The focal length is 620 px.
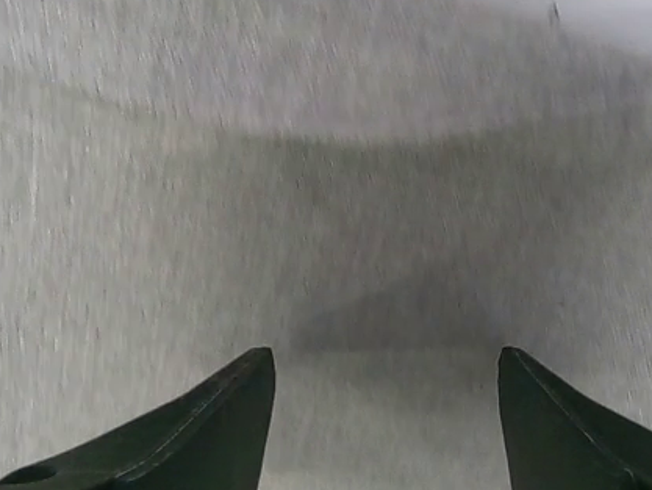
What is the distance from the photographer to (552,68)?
121 mm

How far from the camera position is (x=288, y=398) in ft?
0.539

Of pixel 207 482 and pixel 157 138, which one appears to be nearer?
pixel 207 482

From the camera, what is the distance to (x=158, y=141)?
0.475 ft

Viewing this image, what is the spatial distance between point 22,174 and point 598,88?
0.434 feet

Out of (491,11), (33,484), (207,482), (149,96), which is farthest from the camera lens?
(149,96)

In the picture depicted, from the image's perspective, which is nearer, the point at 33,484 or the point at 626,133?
the point at 33,484

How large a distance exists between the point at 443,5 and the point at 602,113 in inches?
1.53

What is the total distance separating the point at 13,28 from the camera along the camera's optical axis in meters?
0.142

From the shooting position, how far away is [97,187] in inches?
6.00

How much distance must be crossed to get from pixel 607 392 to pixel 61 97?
146 mm

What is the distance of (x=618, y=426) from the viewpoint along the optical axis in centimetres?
8.9

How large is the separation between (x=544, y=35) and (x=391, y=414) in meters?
0.098

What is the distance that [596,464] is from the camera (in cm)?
7.6

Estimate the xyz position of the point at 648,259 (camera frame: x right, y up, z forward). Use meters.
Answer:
(0.072, -0.003, 0.131)

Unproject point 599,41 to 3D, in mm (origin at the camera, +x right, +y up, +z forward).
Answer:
(54, 40, 118)

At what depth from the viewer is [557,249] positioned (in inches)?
5.28

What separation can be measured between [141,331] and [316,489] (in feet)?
0.218

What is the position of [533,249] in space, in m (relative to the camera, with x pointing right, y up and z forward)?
(0.047, -0.001, 0.135)

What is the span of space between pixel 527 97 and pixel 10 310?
0.142 m

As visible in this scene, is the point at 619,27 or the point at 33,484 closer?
the point at 33,484

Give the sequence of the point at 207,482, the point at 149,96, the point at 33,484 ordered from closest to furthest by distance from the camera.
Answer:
the point at 33,484 → the point at 207,482 → the point at 149,96

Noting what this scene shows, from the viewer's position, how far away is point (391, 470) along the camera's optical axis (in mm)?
166
